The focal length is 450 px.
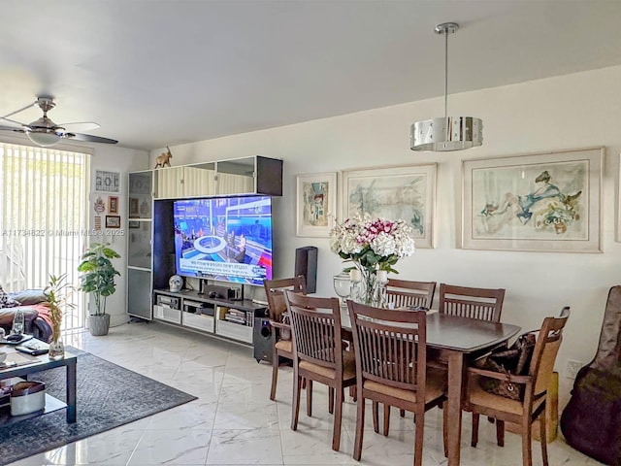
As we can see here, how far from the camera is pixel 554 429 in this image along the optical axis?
9.61 feet

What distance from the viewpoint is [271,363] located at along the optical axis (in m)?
4.40

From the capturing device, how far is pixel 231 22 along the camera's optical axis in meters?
2.33

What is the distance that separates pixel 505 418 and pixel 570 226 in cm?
148

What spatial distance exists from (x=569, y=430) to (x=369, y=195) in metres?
2.31

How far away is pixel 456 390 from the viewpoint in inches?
92.5

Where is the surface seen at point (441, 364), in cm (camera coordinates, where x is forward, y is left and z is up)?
(268, -78, -78)

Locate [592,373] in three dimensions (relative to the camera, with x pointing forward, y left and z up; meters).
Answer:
(2.80, -1.75, -0.87)

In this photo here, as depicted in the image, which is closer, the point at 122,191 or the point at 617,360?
the point at 617,360

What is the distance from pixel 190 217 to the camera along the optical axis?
18.2 ft

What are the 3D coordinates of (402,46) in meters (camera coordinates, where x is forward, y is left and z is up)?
(2.63, -0.54, 1.09)

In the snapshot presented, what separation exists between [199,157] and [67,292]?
7.71ft

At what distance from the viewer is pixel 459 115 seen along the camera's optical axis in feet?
11.8

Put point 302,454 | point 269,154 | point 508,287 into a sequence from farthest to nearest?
point 269,154, point 508,287, point 302,454

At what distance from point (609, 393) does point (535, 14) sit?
2146 millimetres

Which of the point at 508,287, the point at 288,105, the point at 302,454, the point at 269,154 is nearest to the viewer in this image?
the point at 302,454

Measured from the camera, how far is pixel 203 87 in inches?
136

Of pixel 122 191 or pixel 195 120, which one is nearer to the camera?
pixel 195 120

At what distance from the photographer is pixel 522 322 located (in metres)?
3.28

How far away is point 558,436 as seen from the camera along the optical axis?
2947mm

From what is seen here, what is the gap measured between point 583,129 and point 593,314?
1.24 m

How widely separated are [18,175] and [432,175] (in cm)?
458
